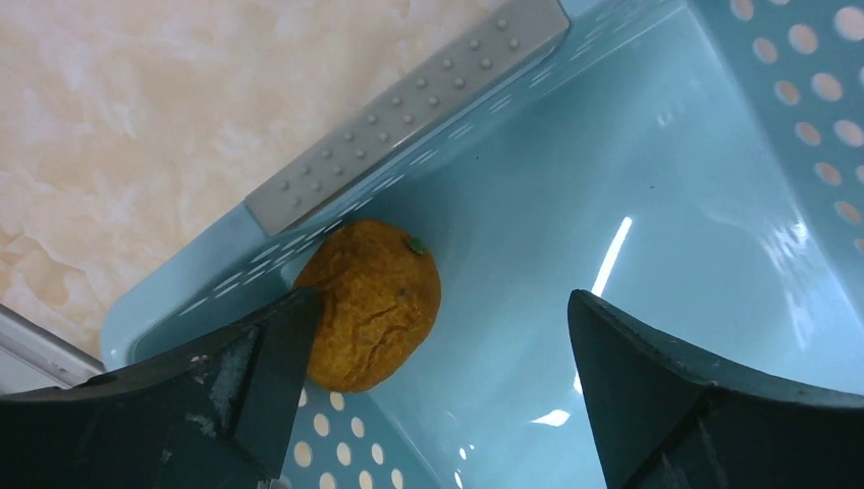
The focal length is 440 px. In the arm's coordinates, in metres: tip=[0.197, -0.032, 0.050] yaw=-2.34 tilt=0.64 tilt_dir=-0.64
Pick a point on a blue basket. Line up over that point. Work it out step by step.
Blue basket: at (613, 153)
Where the gripper would land: (442, 289)
Gap right in the picture ≈ 0.062 m
Gap up in the picture ≈ 0.049 m
Picture right, in the arm's axes = (cos(yaw), sin(yaw)) = (cos(-2.34), sin(-2.34)) = (-0.696, -0.718)
Picture up, in the arm's axes = (-sin(yaw), cos(yaw)) = (0.718, -0.696)
Move = gap right × picture right + gap up × picture up = 0.062 × (-0.696, -0.718) + 0.049 × (0.718, -0.696) = (-0.008, -0.079) m
Target = tip + move = (0.197, -0.032) + (-0.008, -0.079) = (0.189, -0.111) m
Length of the move = √((-0.008)² + (-0.079)²) = 0.079 m
Lined up before the move (within 0.02 m)? 0.079 ≥ 0.02, so no
